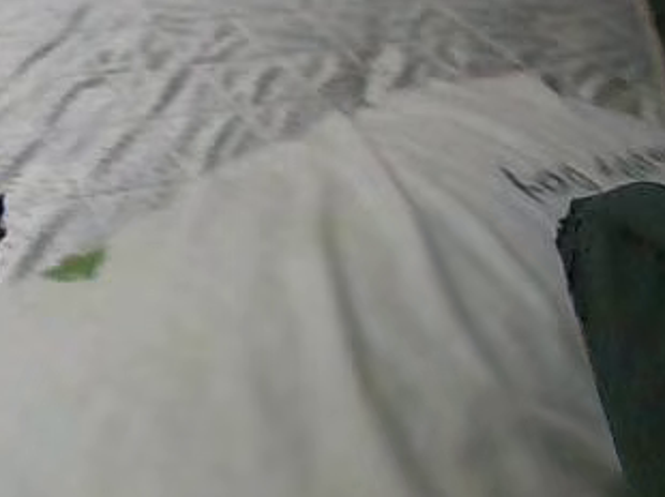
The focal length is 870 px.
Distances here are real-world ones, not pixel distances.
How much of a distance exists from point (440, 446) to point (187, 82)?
0.590 meters

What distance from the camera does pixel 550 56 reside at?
104.2cm

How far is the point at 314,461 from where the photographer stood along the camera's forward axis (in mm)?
334

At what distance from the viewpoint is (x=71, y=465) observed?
335mm

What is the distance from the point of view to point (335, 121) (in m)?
0.555

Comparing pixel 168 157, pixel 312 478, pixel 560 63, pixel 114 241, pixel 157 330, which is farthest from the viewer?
pixel 560 63

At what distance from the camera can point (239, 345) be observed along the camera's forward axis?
371 millimetres

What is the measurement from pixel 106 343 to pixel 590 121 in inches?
14.17

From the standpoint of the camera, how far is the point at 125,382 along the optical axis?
0.359 meters

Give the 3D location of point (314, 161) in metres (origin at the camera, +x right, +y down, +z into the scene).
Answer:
(-0.011, -0.049, 0.494)

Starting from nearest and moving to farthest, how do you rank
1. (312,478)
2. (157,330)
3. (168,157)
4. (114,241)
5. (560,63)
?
1. (312,478)
2. (157,330)
3. (114,241)
4. (168,157)
5. (560,63)

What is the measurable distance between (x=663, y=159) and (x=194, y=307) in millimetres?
324

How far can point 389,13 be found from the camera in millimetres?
1065

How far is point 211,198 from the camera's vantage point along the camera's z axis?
47.7 centimetres

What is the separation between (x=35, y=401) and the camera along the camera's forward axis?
0.360 meters

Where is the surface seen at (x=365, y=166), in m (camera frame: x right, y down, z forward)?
(0.017, -0.045, 0.483)

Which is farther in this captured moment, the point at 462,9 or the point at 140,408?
the point at 462,9

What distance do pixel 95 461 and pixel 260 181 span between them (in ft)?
0.643

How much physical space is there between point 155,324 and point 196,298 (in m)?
0.022

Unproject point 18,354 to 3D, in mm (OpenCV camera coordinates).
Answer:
(-140, 48, 384)

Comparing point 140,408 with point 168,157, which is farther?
point 168,157

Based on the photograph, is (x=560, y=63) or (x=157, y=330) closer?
(x=157, y=330)

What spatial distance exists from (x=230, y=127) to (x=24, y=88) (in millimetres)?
198
